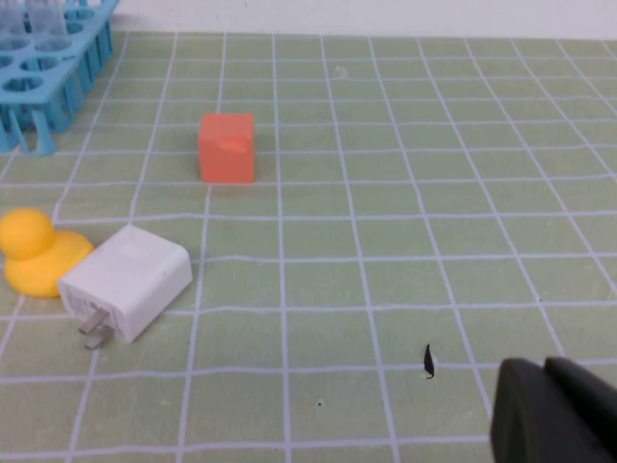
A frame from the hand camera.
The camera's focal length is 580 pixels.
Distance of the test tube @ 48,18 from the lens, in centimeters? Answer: Maybe 47.5 centimeters.
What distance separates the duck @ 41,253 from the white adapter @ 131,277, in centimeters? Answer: About 5.8 centimeters, straight-line.
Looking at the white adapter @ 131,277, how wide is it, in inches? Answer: Somewhere near 2.6 inches.
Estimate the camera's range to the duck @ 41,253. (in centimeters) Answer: 33.1 centimeters or so.
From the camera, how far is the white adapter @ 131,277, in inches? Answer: Roughly 12.4 inches from the viewpoint.
